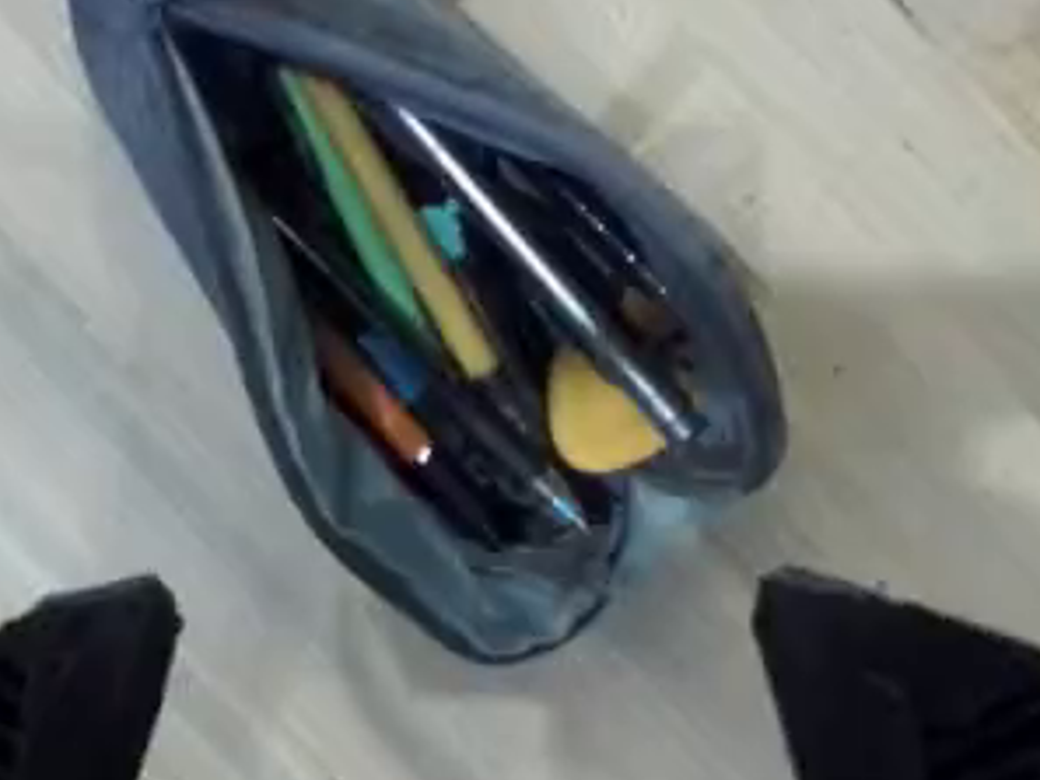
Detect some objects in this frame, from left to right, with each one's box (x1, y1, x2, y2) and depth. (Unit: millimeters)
1. black pen: [270, 213, 588, 532], 338 mm
2. green pen: [277, 66, 431, 343], 341 mm
3. yellow wooden tool: [294, 73, 501, 381], 336 mm
4. orange pen: [315, 325, 434, 469], 345 mm
5. black pen: [497, 157, 669, 301], 334 mm

